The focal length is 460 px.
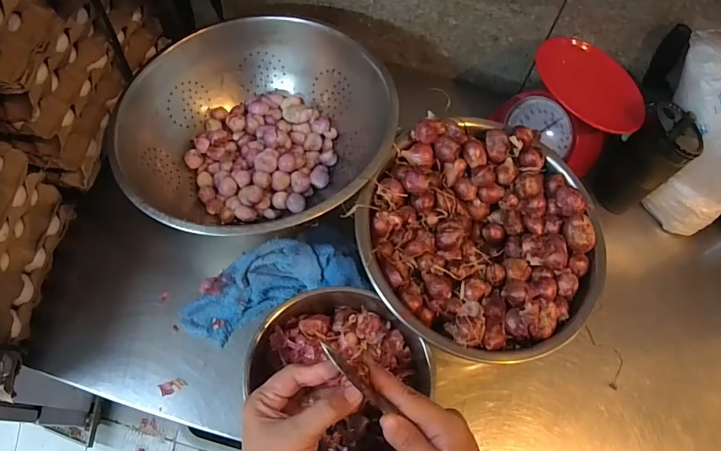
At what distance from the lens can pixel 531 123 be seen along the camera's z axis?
61.8 cm

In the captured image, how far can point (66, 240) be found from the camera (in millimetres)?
552

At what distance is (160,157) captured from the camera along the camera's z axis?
0.551m

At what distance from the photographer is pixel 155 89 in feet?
1.775

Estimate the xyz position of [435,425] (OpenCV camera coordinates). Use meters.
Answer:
(0.056, 0.140, 0.298)

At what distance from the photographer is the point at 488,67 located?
676 millimetres

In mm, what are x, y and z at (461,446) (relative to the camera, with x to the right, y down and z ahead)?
(75, 153, 290)

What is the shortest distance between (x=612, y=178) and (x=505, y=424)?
43.2 centimetres

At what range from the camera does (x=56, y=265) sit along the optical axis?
53.5cm

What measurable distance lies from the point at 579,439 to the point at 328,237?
0.415 meters

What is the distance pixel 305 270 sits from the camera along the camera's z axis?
52.4 cm

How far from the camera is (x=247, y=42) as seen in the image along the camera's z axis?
58.7 centimetres

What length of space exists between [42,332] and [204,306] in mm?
251

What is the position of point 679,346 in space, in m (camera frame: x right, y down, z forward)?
(0.494, 0.152, 0.551)

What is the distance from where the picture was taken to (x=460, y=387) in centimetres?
50.9
